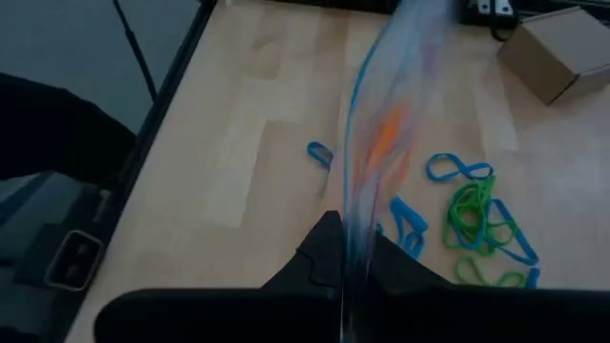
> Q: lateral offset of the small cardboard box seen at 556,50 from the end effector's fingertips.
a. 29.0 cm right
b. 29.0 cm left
a.
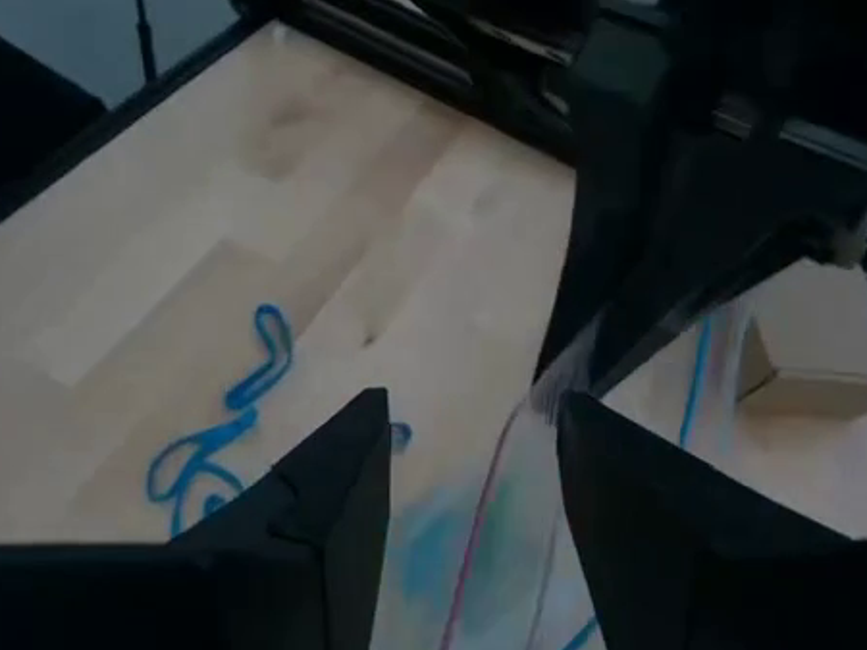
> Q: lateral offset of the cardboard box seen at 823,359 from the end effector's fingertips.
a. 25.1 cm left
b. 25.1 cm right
b.
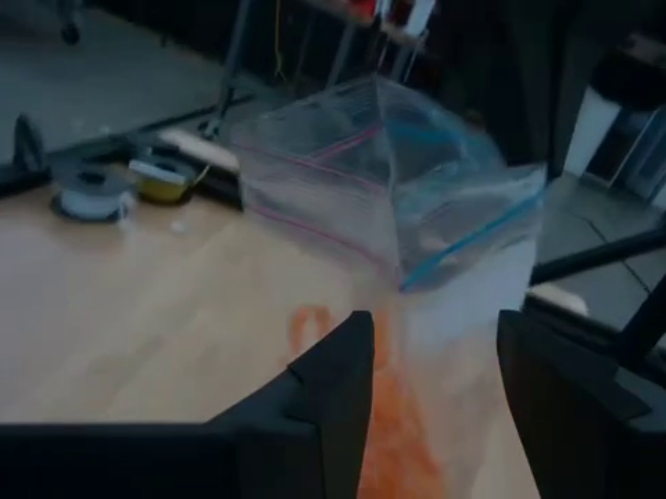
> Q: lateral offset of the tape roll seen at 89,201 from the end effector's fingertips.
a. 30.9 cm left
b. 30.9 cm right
a.
